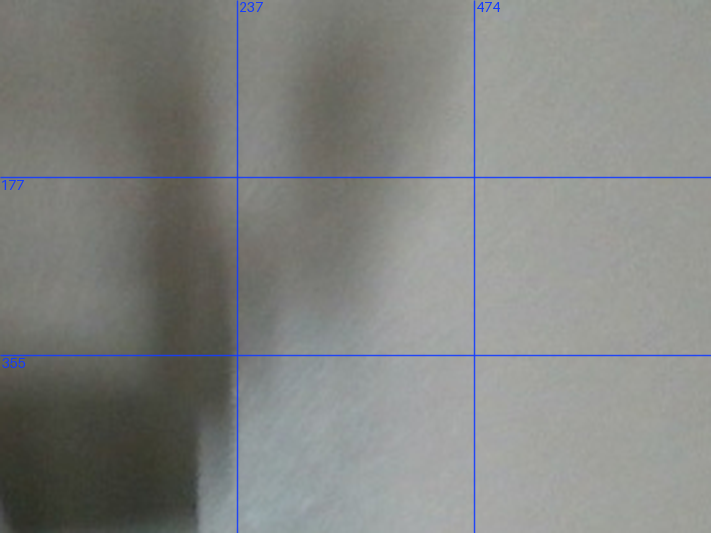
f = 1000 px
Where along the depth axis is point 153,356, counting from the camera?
approx. 17 cm
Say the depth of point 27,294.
approx. 16 cm
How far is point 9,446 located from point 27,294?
approx. 3 cm
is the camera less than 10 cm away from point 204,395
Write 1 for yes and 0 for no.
0
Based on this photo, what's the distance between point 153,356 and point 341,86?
approx. 5 cm
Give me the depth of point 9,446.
approx. 17 cm
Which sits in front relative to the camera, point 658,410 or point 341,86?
point 341,86
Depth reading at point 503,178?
approx. 17 cm
